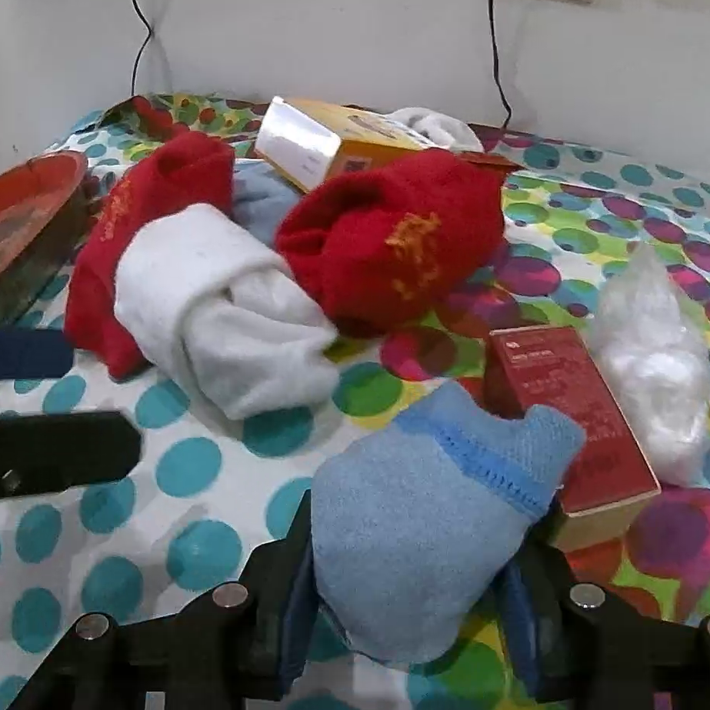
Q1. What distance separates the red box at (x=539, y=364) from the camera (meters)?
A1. about 0.126m

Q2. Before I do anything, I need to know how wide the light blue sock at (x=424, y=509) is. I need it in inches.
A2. about 1.6in

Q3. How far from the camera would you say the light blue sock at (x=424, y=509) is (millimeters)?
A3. about 88mm

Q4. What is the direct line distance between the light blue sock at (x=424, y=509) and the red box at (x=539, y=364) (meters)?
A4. about 0.059m

